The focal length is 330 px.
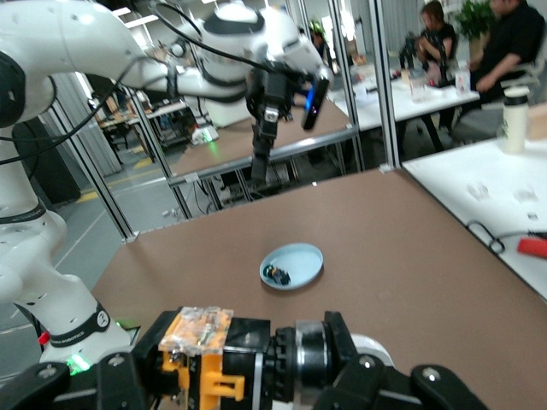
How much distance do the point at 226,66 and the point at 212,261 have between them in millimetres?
685

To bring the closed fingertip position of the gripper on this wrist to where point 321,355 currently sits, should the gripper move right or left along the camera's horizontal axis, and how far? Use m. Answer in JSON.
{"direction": "right", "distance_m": 0.028}

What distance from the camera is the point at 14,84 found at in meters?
0.47

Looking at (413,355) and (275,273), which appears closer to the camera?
(413,355)

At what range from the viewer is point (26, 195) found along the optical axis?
640 millimetres

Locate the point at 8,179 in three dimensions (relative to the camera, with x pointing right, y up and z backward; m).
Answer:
(-0.494, 0.049, -0.605)

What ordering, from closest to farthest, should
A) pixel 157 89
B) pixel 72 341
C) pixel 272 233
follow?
pixel 157 89 < pixel 72 341 < pixel 272 233

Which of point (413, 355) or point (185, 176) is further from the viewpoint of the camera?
point (185, 176)

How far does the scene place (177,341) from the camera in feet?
0.40

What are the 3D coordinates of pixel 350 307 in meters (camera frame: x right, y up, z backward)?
(0.176, -0.236, -0.772)

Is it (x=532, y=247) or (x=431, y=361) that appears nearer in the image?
(x=431, y=361)

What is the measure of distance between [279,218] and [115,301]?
0.60 m

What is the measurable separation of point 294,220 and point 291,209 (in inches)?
3.35

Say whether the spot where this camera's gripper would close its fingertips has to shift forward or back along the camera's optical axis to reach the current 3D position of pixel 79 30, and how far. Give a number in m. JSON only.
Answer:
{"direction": "forward", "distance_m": 0.322}

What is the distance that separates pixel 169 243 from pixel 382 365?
4.111 ft

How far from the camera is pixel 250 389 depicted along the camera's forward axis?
0.384 ft

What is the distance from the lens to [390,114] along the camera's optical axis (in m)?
1.27

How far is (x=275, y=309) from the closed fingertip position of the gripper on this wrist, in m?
0.69

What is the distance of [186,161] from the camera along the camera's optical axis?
2.22 metres

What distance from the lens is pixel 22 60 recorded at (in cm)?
47.4

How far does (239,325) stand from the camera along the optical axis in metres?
0.13

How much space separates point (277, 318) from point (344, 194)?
0.61 meters

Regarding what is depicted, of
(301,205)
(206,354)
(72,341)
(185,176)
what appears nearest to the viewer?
(206,354)

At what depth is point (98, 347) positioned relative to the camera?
768mm

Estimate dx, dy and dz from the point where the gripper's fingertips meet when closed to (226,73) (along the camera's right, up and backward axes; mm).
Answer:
(-75, 288, -404)

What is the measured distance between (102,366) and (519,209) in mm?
1099

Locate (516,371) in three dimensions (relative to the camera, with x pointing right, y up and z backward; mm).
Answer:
(409, -280, -556)
